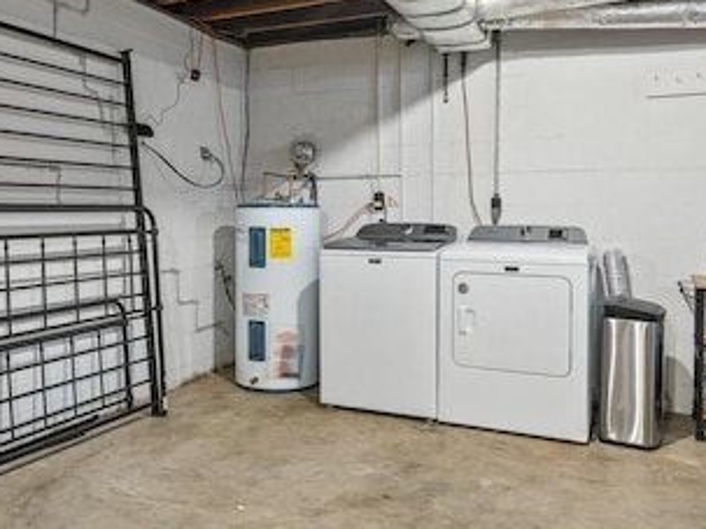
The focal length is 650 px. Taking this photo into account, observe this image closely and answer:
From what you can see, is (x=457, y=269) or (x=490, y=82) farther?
(x=490, y=82)

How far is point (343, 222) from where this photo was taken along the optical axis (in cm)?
439

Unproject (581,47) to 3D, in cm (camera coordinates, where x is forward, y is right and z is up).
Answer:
(371, 129, 124)

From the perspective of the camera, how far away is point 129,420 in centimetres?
335

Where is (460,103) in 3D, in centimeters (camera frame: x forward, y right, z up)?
(403, 65, 100)

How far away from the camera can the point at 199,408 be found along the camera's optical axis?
3.60 m

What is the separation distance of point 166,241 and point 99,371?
2.98 feet

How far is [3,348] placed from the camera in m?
2.66

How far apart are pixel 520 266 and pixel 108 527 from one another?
6.82ft

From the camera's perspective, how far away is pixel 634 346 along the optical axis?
3.10 metres

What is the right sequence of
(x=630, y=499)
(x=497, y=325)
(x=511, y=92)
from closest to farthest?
(x=630, y=499)
(x=497, y=325)
(x=511, y=92)

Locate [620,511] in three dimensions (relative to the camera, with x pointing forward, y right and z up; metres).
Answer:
(2.50, 0.98, -0.90)

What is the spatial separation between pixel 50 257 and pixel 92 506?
1.19 meters

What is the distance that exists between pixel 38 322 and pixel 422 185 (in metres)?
2.38

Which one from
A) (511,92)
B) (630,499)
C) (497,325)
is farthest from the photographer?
(511,92)

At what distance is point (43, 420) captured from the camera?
9.89ft

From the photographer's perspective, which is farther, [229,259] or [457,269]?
[229,259]

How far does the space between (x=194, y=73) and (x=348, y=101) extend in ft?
3.35

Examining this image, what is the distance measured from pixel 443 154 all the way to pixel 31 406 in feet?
8.85

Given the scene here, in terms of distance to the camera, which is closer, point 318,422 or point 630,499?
point 630,499

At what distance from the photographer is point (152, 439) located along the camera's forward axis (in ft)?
10.2

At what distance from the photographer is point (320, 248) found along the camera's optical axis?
3825mm

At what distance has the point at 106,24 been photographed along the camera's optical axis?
339 centimetres
